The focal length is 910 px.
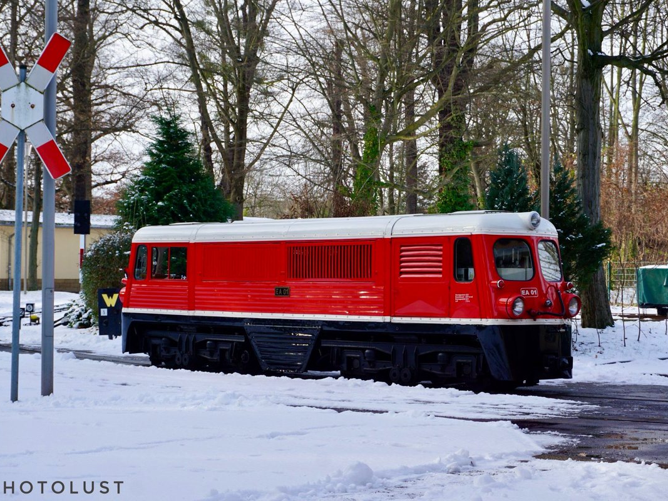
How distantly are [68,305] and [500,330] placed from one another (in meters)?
18.9

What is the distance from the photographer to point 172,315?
18.0m

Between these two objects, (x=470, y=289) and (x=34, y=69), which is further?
(x=470, y=289)

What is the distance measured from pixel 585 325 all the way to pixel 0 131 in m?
15.4

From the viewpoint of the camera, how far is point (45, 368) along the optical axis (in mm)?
11650

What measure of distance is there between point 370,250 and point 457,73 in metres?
12.4

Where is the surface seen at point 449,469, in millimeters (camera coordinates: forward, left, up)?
(7791, -983, -1868)

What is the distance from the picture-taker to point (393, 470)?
7567 mm

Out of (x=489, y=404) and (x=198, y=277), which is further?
(x=198, y=277)

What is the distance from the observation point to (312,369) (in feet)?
53.8

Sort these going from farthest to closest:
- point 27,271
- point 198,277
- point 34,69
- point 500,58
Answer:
point 27,271 → point 500,58 → point 198,277 → point 34,69

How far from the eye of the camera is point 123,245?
2513cm

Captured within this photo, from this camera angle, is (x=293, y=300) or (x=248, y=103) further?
(x=248, y=103)

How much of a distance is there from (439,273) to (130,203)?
14718 mm

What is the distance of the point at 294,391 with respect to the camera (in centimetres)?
1360

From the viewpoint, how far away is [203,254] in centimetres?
1770

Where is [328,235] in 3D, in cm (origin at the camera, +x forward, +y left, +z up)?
(1590, 9, 26)

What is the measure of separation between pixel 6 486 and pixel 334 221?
33.4 feet

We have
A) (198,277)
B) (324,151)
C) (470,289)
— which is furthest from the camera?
(324,151)

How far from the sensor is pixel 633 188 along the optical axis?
1960 inches

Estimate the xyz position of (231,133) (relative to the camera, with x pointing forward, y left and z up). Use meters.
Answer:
(34.46, 3.86, 4.41)

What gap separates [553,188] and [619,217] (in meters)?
28.4

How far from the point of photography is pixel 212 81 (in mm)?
33930
